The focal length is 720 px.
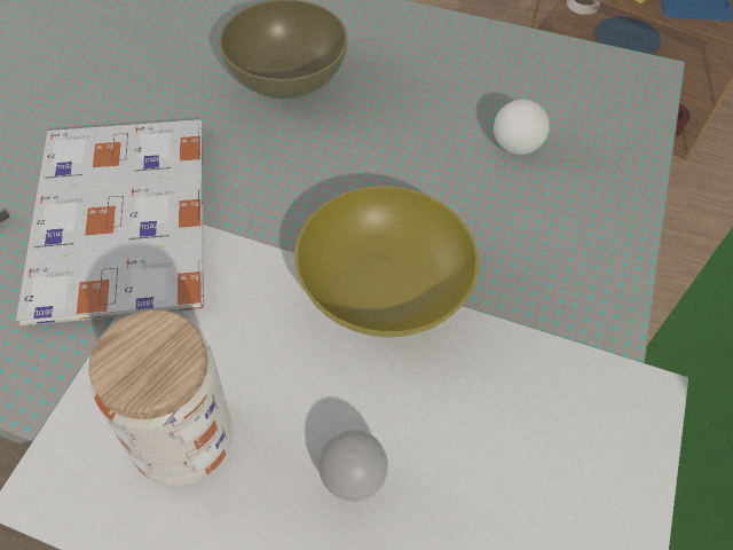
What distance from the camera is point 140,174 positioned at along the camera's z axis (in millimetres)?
731

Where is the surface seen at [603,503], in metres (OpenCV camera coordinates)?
(0.183, 0.177, 0.566)

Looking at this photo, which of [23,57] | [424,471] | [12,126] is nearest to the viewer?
[424,471]

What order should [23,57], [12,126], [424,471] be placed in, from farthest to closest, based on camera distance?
[23,57] → [12,126] → [424,471]

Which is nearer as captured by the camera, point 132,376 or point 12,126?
point 132,376

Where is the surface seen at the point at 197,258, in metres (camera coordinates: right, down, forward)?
(-0.159, -0.016, 0.673)

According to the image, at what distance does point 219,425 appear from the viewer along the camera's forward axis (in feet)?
1.733

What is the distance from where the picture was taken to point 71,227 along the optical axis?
68.8 centimetres

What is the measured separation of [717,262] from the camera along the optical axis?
3.574ft

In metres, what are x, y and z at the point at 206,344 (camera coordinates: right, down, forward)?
(-0.111, 0.048, 0.499)

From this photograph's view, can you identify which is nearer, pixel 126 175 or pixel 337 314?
pixel 337 314

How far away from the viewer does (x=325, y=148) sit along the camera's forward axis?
777 millimetres

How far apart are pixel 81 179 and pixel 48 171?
1.49 inches

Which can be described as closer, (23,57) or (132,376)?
(132,376)

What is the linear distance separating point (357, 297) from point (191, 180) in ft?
0.710

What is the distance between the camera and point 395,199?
0.692 m

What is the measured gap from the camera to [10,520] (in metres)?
0.538

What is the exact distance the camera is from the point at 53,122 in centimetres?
78.6

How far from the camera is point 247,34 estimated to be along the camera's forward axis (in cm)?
83.9

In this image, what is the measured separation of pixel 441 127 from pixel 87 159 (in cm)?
37.9

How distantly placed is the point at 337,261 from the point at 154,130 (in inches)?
10.29

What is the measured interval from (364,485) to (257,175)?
36.0 cm

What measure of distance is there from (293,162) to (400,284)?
0.192m
